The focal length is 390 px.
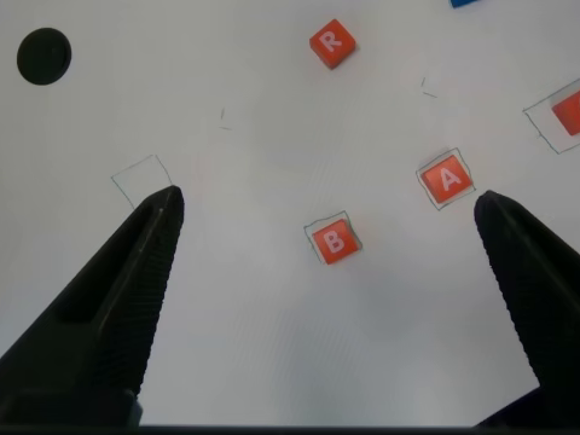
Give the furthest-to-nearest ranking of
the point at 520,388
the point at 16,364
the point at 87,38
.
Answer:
1. the point at 87,38
2. the point at 520,388
3. the point at 16,364

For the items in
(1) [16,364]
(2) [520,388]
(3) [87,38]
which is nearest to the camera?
(1) [16,364]

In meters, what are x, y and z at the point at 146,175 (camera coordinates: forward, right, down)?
(0.369, -0.135, -0.039)

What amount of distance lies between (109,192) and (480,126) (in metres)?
0.344

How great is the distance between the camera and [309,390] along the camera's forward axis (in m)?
0.337

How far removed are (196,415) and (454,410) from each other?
22.3 cm

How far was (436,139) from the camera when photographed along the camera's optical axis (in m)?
0.339

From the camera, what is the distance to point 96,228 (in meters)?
0.372

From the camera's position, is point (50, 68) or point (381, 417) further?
point (50, 68)

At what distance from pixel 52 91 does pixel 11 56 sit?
61mm

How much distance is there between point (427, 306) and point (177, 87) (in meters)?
0.303

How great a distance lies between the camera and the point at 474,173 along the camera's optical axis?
1.094 feet

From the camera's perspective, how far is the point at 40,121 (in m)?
0.386

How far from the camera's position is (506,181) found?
33.0 cm

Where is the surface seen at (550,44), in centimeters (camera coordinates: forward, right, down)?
(33.3, 22.7, -15.1)

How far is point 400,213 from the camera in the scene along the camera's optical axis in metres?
0.339

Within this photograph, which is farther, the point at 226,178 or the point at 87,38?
the point at 87,38

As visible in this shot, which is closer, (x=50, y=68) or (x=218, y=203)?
(x=218, y=203)

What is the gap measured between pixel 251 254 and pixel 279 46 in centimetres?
19.4

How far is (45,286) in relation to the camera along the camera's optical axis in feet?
1.229

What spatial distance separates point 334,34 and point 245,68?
8.6 centimetres

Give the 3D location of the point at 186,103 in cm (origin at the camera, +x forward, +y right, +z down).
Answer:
(36.9, -9.7, -10.8)

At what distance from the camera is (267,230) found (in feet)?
1.155
